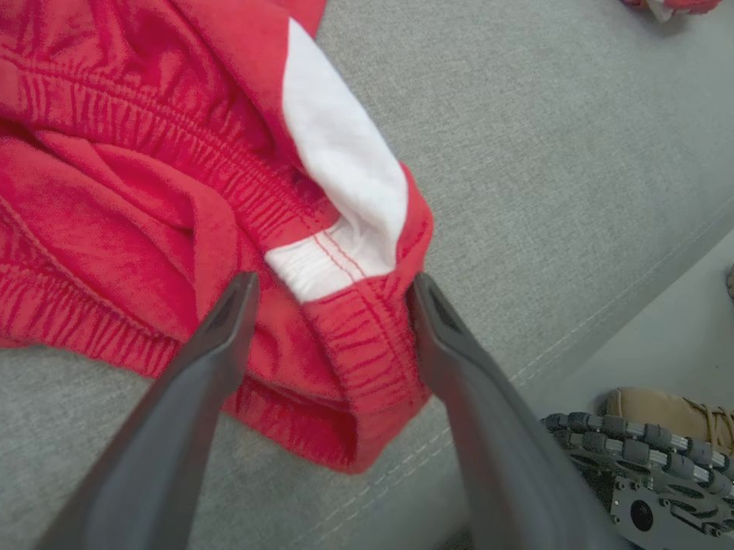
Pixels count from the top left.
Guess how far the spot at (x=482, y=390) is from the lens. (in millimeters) Approx. 73 mm.
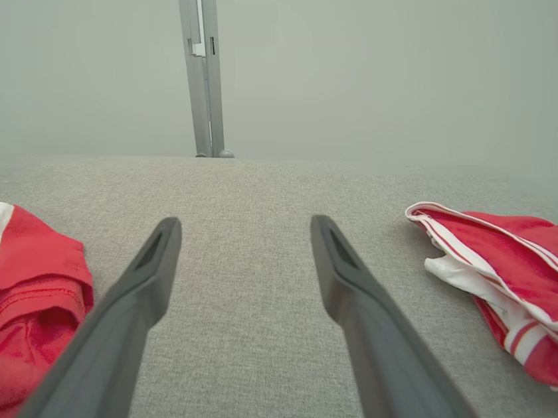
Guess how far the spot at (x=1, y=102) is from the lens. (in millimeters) Approx. 728 mm.
